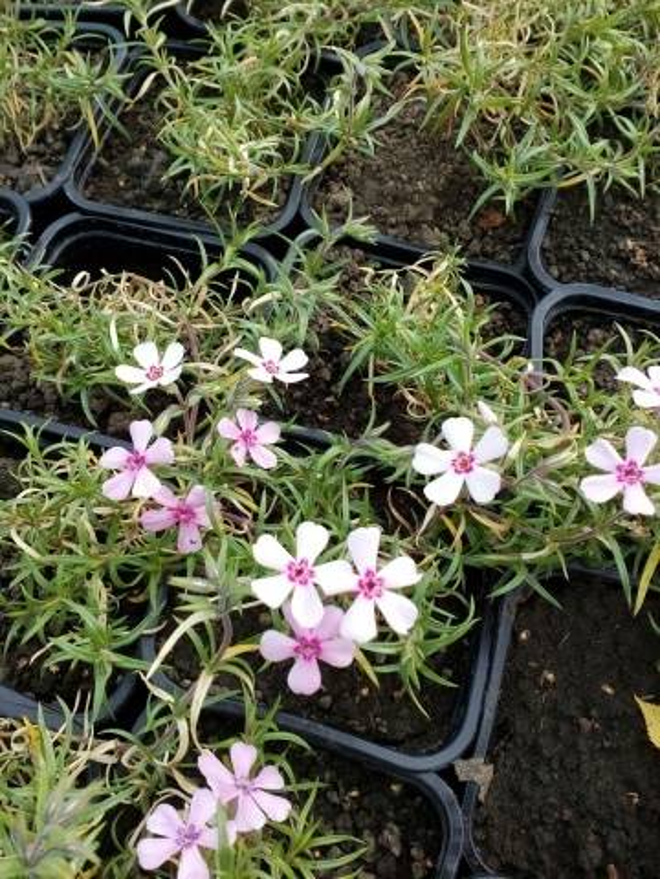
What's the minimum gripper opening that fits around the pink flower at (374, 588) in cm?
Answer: approx. 2.1 centimetres
